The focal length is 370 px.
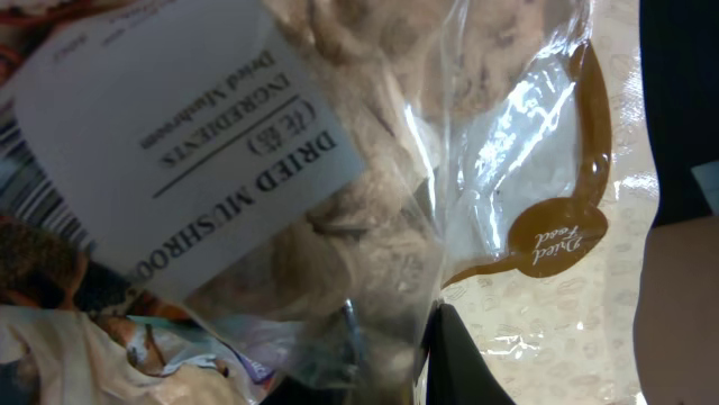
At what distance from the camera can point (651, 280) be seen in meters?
0.652

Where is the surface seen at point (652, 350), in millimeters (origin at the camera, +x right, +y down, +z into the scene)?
(498, 253, 619)

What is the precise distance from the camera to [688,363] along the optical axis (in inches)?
23.11

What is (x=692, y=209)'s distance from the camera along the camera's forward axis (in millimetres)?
647

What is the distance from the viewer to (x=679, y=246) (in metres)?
0.643

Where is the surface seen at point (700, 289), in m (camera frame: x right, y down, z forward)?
(0.568, 0.146, 0.607)

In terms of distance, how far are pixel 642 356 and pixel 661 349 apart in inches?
1.21

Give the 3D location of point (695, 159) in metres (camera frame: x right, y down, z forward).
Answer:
(0.553, -0.072, 0.598)

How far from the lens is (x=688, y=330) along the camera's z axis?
60.0 cm

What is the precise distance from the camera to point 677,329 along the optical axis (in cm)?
60.7

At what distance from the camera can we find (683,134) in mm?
559

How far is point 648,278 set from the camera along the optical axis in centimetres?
65.6

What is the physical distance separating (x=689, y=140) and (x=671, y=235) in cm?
18.5

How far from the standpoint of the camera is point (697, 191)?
0.642m
